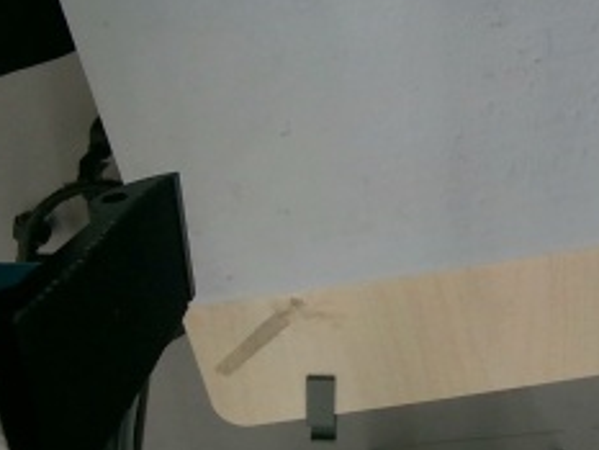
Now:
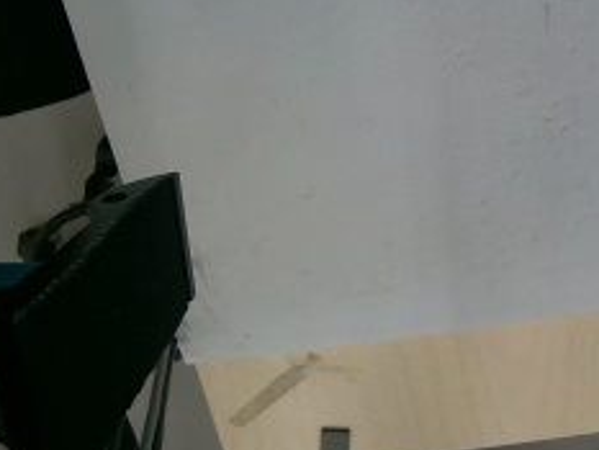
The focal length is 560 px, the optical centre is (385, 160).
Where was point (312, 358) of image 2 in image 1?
[295, 304]
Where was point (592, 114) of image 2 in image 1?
[565, 46]
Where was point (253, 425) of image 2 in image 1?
[238, 374]
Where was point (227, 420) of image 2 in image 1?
[213, 369]
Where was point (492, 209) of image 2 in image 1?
[468, 145]
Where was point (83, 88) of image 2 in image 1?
[69, 48]
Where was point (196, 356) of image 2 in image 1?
hidden
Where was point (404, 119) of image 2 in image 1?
[379, 53]
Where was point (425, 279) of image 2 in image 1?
[404, 217]
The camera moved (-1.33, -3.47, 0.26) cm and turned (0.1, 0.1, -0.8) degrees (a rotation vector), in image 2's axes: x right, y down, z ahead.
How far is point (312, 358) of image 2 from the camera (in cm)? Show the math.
In image 1: (295, 304)
Lens distortion: small
With the camera's turn undone = (295, 304) rotated by (-0.1, -0.1, 0.8) degrees = (292, 304)
Shift in y = 304 - 358 = -54 px
Pixels from centre = 304 - 160 = 144 px
Depth = (focal length * move down - pixels from centre * move ahead) / shift = (560 * (-3.47) - 144 * 0.26) / (-54) = (-1943.2 - 37.44) / (-54) = -1980.64 / (-54) = 36.7 cm
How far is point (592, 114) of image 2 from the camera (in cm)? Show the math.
In image 1: (565, 46)
Lens distortion: small
With the camera's turn undone = (565, 46) rotated by (-0.1, -0.1, 0.8) degrees = (565, 50)
Shift in y = 50 - 114 = -64 px
Pixels from centre = 50 - 160 = -110 px
Depth = (focal length * move down - pixels from centre * move ahead) / shift = (560 * (-3.47) - (-110) * 0.26) / (-64) = (-1943.2 - (-28.6)) / (-64) = -1914.6 / (-64) = 29.9 cm
